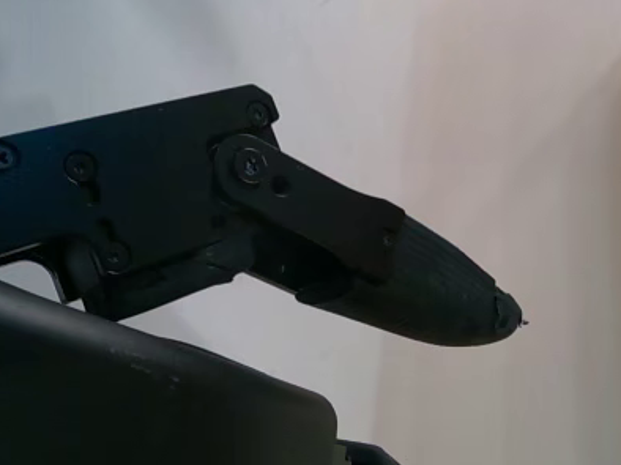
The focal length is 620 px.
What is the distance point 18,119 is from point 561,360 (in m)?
0.605

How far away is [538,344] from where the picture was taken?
2.233ft

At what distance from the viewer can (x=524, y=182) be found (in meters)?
0.770

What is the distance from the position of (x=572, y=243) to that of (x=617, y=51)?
0.273m

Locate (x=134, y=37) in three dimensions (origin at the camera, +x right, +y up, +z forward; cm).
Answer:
(-8.0, 8.9, 28.2)

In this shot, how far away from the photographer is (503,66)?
85.5cm

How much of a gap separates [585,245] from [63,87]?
2.039 feet

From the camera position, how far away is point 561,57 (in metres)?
0.826

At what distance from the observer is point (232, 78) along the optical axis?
1.178 feet

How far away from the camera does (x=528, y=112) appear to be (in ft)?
2.657

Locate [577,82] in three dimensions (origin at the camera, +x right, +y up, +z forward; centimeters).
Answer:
(34.1, 19.1, 79.9)

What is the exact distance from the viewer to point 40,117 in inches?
9.07

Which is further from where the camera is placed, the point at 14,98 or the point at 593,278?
the point at 593,278

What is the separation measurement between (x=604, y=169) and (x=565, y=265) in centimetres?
12.9

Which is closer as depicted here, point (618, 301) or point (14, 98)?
point (14, 98)

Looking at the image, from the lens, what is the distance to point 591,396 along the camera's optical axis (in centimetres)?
63.5

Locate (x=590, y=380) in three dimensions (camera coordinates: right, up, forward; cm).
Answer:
(28.9, -15.3, 64.2)

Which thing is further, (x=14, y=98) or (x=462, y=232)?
(x=462, y=232)

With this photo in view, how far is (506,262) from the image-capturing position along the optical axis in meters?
0.735

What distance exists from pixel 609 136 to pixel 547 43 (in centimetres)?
17.2

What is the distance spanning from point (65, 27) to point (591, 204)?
2.105 feet
